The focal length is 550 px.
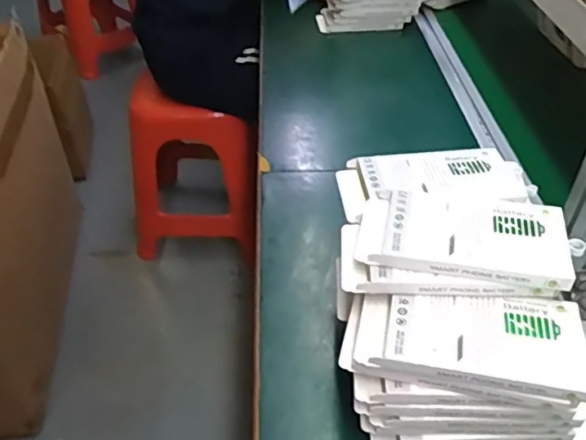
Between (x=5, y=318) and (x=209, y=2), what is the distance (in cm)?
71.8

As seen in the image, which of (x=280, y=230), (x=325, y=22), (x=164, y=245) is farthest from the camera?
(x=164, y=245)

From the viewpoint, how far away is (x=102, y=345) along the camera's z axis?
122.7cm

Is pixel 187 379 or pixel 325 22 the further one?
pixel 187 379

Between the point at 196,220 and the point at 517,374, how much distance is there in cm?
121.4

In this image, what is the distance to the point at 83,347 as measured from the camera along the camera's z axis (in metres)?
1.208

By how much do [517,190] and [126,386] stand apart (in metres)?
1.058

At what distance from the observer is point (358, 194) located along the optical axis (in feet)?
1.561

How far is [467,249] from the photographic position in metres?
0.395

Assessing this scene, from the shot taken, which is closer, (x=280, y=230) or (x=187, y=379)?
(x=280, y=230)

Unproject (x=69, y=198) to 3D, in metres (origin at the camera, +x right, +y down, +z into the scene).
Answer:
(-0.501, -0.049, 1.258)

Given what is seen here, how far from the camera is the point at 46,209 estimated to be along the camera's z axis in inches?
44.47

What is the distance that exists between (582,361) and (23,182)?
3.232ft

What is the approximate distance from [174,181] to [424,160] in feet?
4.516

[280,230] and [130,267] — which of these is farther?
[130,267]

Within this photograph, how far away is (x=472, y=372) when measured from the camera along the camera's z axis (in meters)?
0.351

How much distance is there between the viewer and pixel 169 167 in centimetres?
171.1

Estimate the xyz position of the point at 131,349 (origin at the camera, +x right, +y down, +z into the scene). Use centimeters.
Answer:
(-36.4, 29.3, 125.8)

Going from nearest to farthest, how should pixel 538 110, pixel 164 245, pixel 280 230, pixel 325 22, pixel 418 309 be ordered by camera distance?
pixel 418 309 → pixel 280 230 → pixel 325 22 → pixel 538 110 → pixel 164 245

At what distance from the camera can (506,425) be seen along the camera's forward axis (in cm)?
39.1

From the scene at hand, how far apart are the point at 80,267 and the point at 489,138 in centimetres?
123.2

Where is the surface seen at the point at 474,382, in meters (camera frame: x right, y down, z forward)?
(0.119, 0.106, 0.356)

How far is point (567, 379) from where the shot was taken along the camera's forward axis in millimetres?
346
